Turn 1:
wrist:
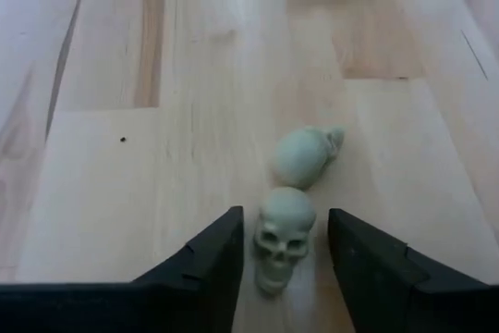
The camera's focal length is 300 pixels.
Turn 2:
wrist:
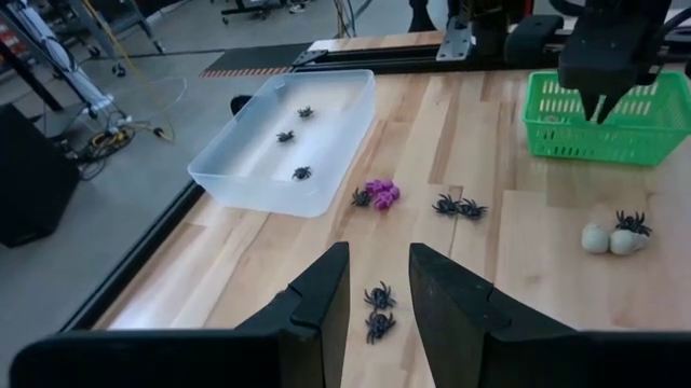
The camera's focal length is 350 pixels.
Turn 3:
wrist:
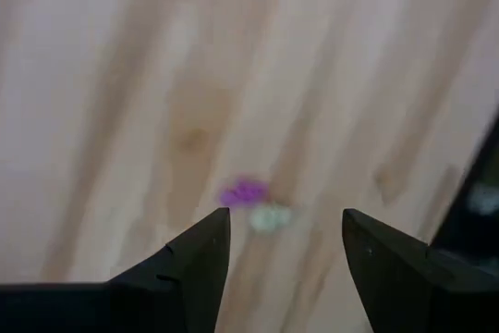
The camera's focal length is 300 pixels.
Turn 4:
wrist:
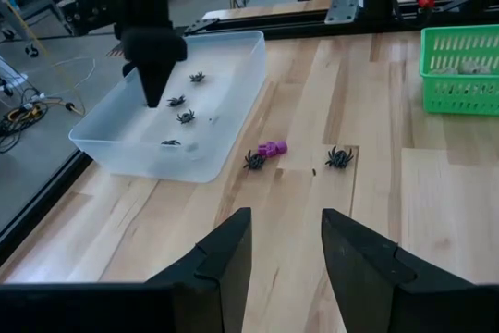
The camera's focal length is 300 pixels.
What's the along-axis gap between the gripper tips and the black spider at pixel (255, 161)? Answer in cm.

Close to 23.6 centimeters.

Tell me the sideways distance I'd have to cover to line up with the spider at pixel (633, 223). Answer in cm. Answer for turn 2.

25.6 centimeters right, approximately.

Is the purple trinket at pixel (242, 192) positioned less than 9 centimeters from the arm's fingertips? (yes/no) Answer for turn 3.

No

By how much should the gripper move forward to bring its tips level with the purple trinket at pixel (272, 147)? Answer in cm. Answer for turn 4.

24.3 centimeters more.

